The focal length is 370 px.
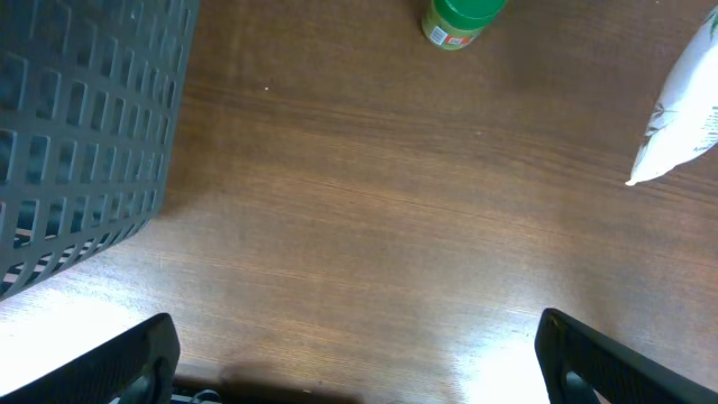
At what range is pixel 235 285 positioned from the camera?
42.2cm

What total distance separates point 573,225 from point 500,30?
245mm

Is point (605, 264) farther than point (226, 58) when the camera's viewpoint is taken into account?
Yes

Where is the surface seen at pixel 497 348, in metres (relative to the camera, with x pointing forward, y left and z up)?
(0.438, -0.165, -0.176)

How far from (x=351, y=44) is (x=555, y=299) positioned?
38.6 cm

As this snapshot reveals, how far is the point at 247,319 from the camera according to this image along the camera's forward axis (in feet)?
1.392

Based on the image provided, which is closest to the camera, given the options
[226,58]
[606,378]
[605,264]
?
[606,378]

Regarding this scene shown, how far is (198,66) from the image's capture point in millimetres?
410

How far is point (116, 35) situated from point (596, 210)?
0.503 meters

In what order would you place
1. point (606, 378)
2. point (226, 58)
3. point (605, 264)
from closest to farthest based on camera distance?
point (606, 378) < point (226, 58) < point (605, 264)

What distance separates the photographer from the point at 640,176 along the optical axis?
0.303 metres

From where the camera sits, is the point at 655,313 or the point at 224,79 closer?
the point at 224,79

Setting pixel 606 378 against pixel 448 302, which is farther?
pixel 448 302

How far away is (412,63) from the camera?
0.418 meters

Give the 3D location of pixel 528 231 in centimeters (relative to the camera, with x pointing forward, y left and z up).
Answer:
(43.2, -20.0, -3.4)

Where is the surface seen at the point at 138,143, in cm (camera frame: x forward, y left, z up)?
(31.9, 19.6, 5.3)

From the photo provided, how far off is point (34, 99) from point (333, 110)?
0.896 feet

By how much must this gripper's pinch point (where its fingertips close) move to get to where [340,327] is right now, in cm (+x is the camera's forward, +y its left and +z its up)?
(33.4, 2.3, -11.3)

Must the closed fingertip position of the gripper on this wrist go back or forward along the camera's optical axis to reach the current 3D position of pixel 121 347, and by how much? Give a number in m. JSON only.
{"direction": "back", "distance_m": 0.021}

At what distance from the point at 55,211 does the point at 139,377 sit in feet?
0.677

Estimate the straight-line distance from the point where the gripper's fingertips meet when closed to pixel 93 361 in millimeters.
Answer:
57

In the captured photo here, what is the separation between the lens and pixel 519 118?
425 millimetres

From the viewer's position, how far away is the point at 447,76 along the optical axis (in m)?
0.420

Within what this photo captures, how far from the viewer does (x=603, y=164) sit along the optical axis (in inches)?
16.98

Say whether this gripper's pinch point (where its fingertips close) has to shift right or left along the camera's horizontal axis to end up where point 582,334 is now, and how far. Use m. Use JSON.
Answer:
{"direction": "right", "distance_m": 0.048}

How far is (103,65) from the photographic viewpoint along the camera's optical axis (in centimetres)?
24.1

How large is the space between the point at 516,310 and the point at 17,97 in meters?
0.476
